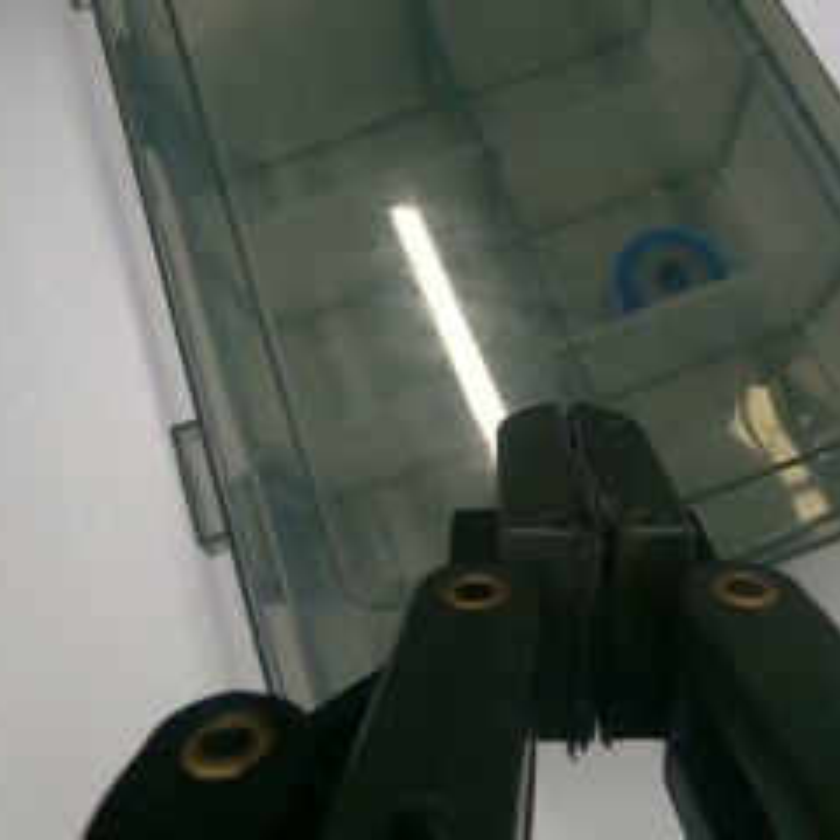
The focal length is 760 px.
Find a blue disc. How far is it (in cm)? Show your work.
Location: (670, 260)
Opposite edges: (612, 283), (713, 244)
Span in pixels = sqrt((713 - 612)^2 + (283 - 244)^2) = 108 px
Physical span ≈ 2.7 cm
Depth = focal length * physical span / span in pixels = 760 * 2.7 / 108 = 19.0 cm
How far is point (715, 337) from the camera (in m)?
0.169
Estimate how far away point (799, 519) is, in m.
0.169
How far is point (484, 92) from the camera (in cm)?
20.8
